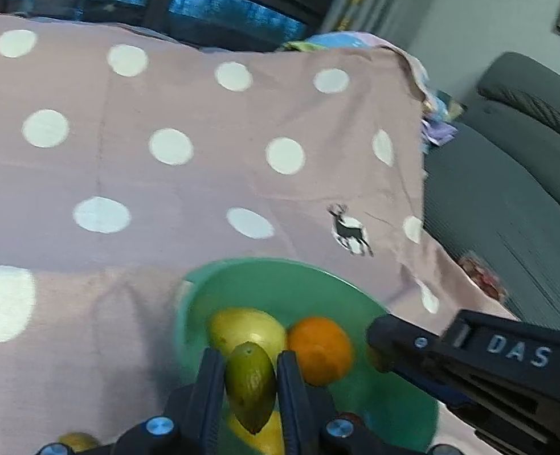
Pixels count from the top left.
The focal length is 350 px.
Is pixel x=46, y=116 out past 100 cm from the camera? No
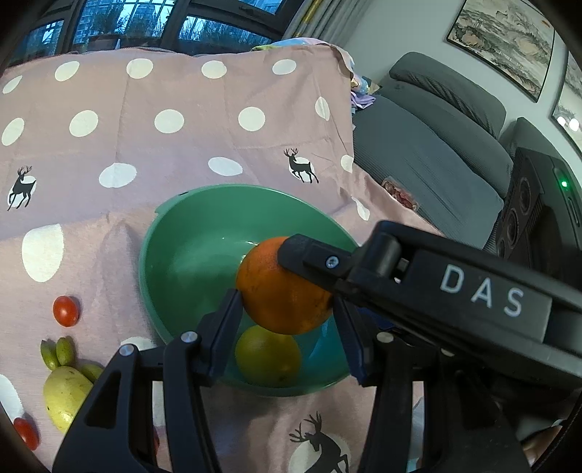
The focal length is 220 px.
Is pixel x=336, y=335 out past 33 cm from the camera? No
